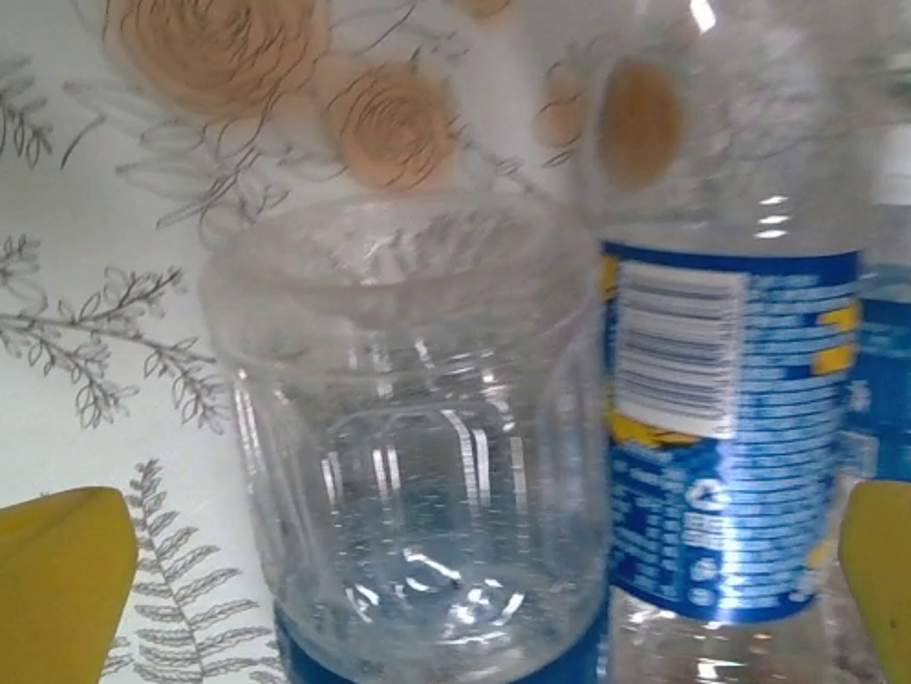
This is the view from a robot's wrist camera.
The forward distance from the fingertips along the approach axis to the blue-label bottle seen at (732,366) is 4.5 cm.
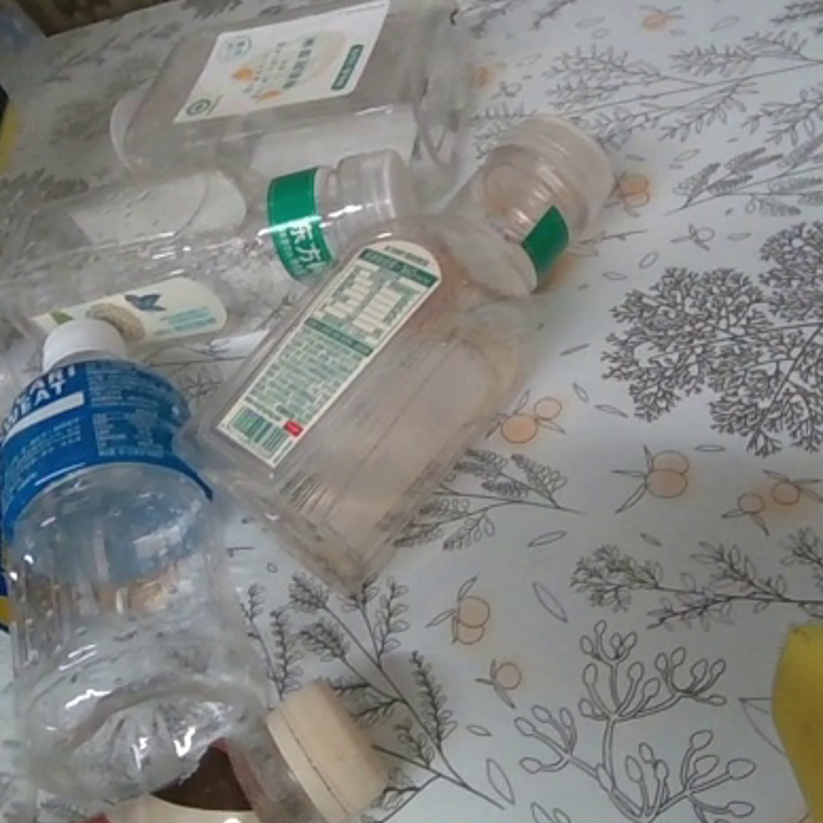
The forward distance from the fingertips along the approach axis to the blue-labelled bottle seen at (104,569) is 10.3 cm.
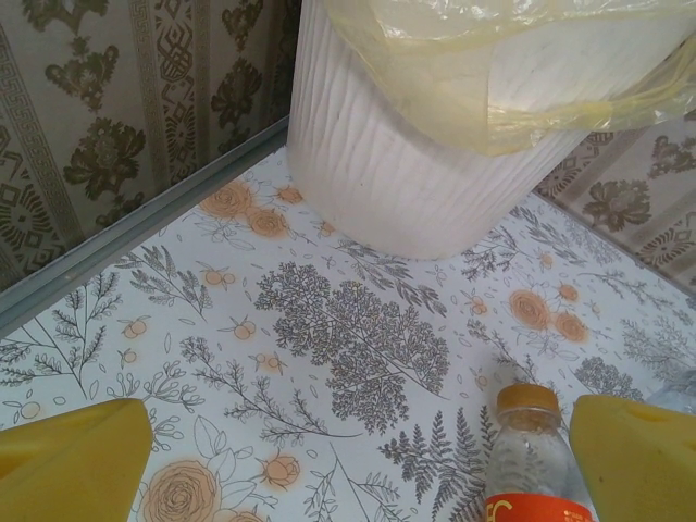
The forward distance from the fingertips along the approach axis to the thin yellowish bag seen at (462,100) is 12.4 cm.
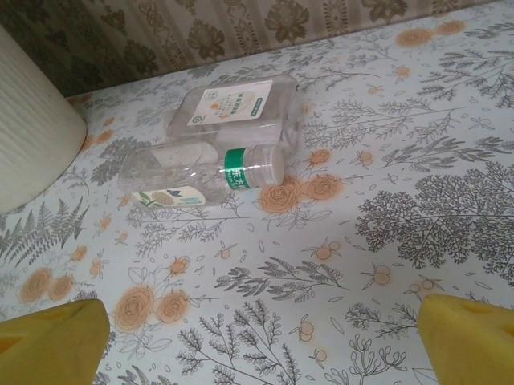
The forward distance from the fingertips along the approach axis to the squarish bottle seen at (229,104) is 27.6 cm.
